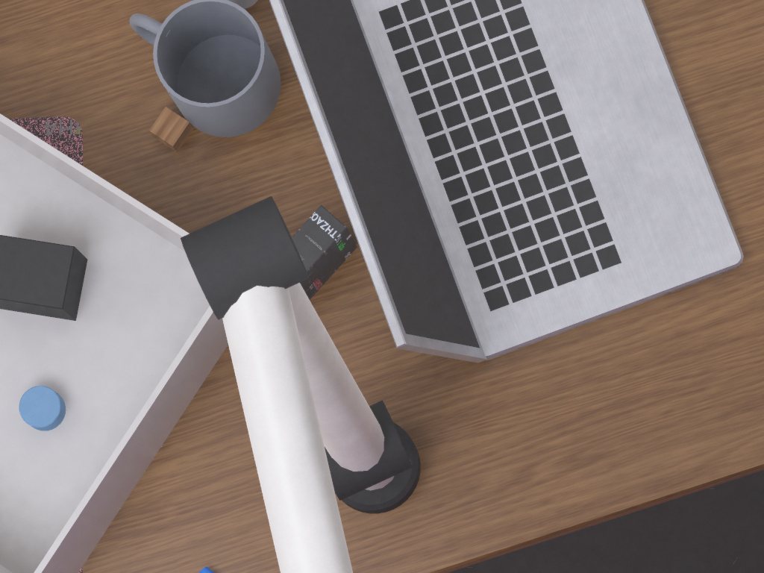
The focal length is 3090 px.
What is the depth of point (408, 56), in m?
2.494
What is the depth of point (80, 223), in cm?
250.3
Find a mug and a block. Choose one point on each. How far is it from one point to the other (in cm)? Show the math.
Mug: at (214, 66), depth ≈ 251.6 cm
Block: at (171, 129), depth ≈ 249.0 cm
Gap in the image plane ≈ 6.3 cm
Depth gap = 251.6 − 249.0 = 2.6 cm
Distance = √(gap in the image plane² + depth gap²) = √(6.3² + 2.6²) = 6.8 cm
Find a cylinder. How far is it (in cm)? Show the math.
Location: (42, 408)
Opposite edges: (23, 395), (61, 421)
Size in the image = √((61 − 23)² + (421 − 395)²) = 46 px
True size ≈ 3.7 cm
Depth = focal length × true size ÷ size in the image = 3090 × 3.7 ÷ 46 = 248.5 cm
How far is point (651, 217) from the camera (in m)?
2.456
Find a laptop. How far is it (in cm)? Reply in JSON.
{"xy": [507, 163], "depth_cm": 247.4}
